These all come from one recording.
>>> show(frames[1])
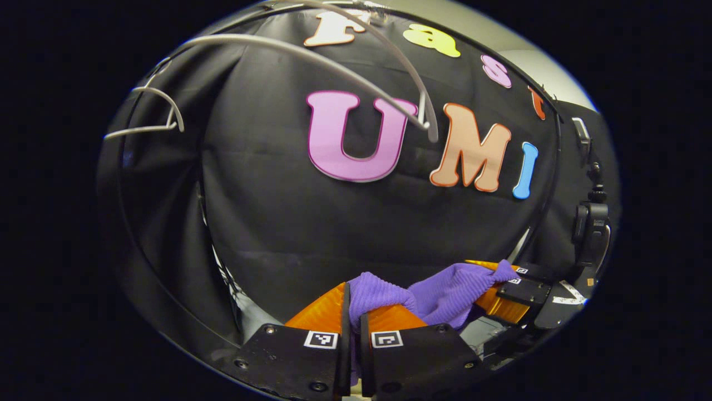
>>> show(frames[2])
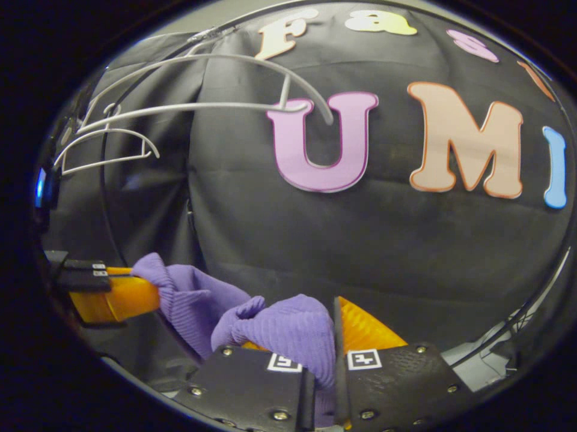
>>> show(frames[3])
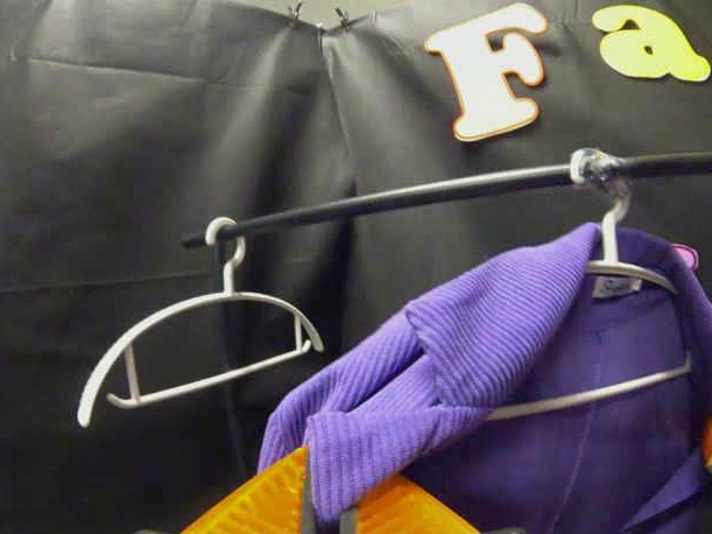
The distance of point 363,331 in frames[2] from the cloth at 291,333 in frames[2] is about 39 millimetres.
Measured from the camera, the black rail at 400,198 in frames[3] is 282 millimetres away.
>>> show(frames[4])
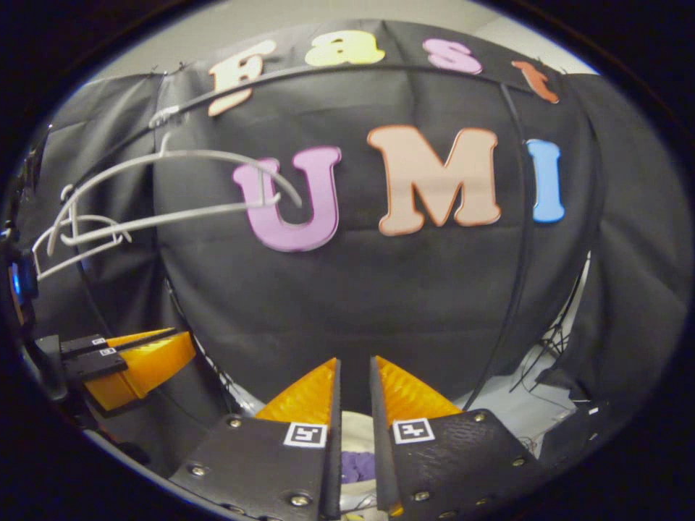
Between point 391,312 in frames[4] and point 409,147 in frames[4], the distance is 531 millimetres.
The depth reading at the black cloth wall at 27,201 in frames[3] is 308 millimetres.
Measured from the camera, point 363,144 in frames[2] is 410 millimetres away.
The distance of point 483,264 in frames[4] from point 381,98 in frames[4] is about 611 millimetres.
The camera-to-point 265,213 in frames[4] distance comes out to 611 millimetres.
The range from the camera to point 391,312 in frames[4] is 685 millimetres.
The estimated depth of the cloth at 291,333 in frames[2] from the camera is 79 millimetres.
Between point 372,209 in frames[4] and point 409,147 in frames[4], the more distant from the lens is point 372,209 in frames[4].
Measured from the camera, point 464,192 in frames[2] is 314 millimetres away.
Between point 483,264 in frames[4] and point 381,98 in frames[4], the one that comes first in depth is point 381,98 in frames[4].
